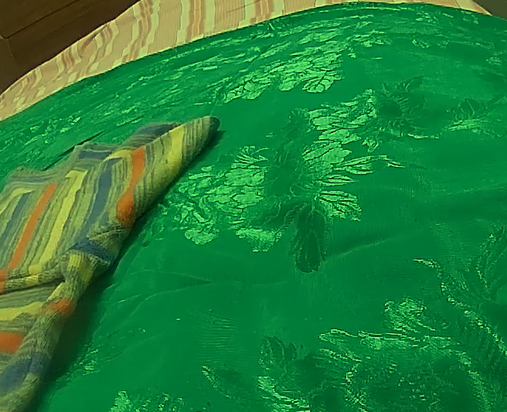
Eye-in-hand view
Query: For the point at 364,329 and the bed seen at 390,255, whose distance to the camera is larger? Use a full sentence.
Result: Of the point at 364,329 and the bed seen at 390,255, the one sitting further away is the bed seen at 390,255.
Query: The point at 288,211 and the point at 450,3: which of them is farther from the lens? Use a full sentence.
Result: Of the point at 288,211 and the point at 450,3, the one farther from the camera is the point at 450,3.
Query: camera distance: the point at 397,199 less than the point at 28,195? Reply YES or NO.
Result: YES
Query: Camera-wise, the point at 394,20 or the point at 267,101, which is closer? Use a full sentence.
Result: Of the point at 394,20 and the point at 267,101, the shallower in depth is the point at 267,101.
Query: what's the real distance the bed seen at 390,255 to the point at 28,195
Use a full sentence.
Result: Taking depth into account, the bed seen at 390,255 and the point at 28,195 are 31.1 centimeters apart.
